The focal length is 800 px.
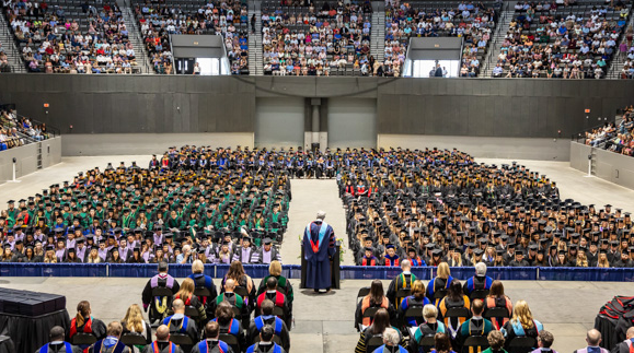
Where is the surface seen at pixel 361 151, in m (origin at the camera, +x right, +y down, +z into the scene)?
(2.07, -1.16, 36.84)

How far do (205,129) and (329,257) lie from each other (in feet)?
104

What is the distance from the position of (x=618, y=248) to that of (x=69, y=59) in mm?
34028

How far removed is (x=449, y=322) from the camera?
10314mm

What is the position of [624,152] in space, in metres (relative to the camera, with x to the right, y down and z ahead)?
(13.13, -1.03, 34.10)

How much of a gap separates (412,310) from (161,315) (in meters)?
3.66

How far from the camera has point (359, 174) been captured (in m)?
30.1

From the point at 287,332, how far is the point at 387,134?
120 feet

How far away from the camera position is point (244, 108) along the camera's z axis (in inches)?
1775

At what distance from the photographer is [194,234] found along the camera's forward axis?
1979cm

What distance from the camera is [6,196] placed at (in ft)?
95.6

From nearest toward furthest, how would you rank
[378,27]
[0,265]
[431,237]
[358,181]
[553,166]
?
[0,265]
[431,237]
[358,181]
[553,166]
[378,27]

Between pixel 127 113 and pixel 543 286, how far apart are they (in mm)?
32299

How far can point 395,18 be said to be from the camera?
49083 mm

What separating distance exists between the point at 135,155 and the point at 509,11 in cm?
2406

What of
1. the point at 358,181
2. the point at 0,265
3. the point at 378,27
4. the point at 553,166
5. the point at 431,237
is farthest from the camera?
the point at 378,27

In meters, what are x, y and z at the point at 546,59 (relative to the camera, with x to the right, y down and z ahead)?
(12.80, -6.52, 44.55)

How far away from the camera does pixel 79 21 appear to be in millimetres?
46198

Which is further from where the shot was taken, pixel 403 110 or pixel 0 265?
pixel 403 110

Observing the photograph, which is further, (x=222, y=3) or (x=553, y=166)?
(x=222, y=3)

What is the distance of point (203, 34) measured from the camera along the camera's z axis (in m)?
46.8

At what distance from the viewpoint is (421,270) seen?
51.0 feet
